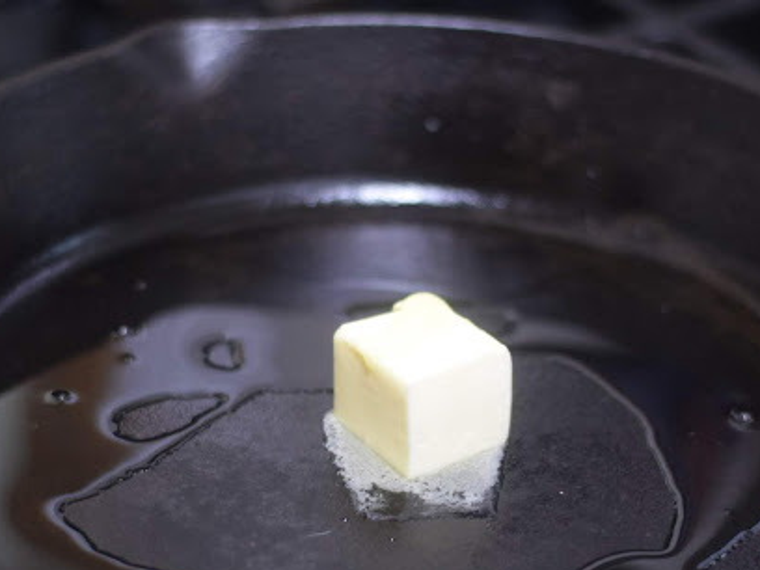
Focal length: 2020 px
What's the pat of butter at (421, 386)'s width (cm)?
3.8 centimeters wide.
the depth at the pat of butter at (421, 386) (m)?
The pat of butter at (421, 386) sits about 0.460 meters away.
